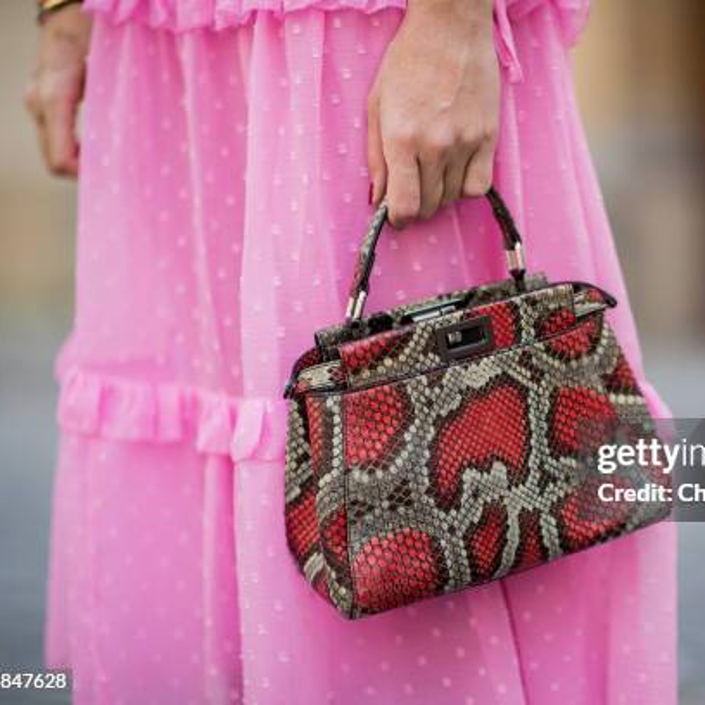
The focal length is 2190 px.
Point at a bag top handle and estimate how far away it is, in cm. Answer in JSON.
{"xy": [379, 227], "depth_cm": 140.3}
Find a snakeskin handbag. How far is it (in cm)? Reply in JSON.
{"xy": [458, 438], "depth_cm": 138.1}
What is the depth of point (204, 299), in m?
1.53
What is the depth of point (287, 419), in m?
1.41
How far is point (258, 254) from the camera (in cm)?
143.5
